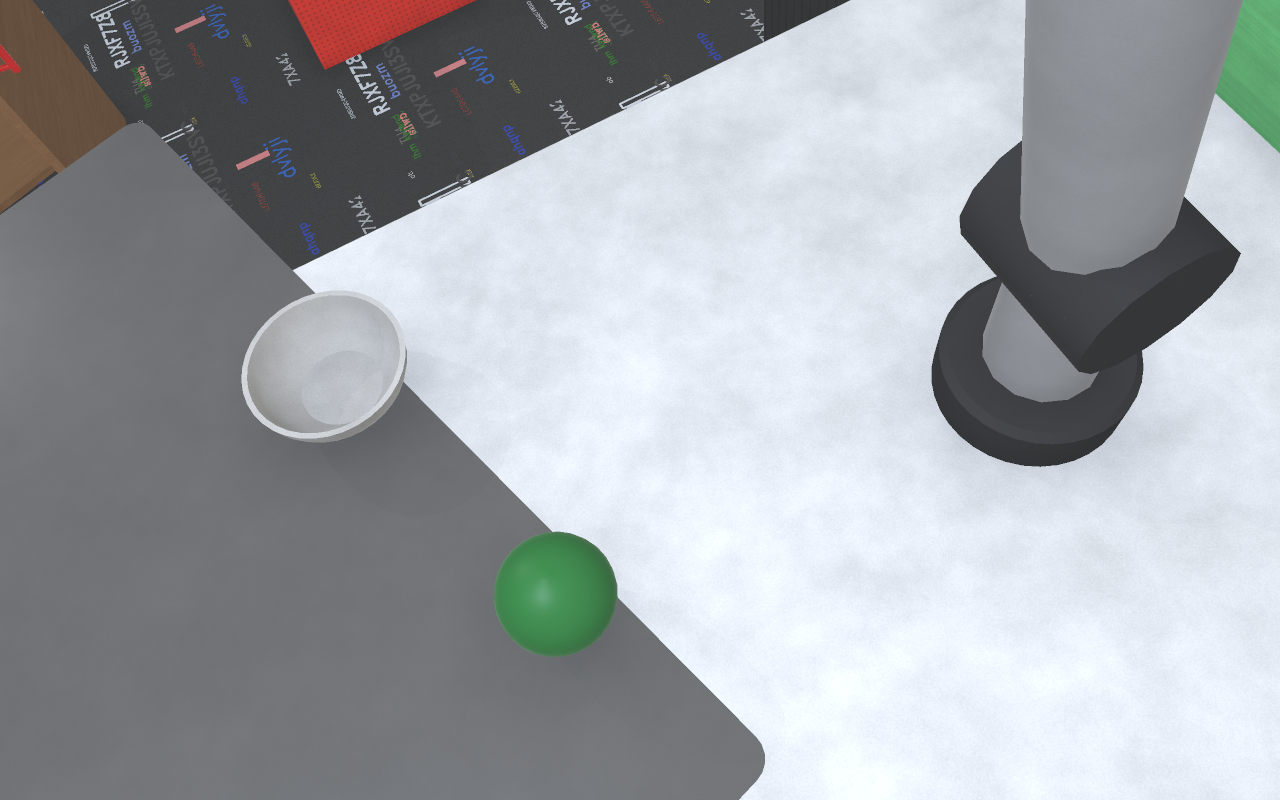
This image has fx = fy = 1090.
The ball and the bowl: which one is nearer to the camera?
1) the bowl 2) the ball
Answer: 2) the ball
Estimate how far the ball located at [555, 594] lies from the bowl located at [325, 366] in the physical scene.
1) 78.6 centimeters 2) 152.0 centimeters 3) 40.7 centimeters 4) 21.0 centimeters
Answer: 4) 21.0 centimeters
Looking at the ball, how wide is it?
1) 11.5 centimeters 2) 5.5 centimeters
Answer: 2) 5.5 centimeters
